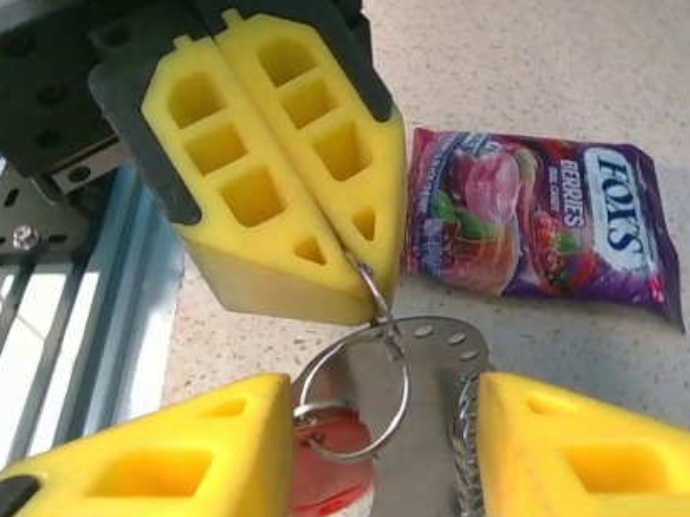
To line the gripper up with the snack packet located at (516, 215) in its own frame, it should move 0.08 m to the right and 0.12 m down.
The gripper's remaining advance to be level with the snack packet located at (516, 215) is 0.26 m.
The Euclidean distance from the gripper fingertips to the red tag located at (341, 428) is 0.03 m.
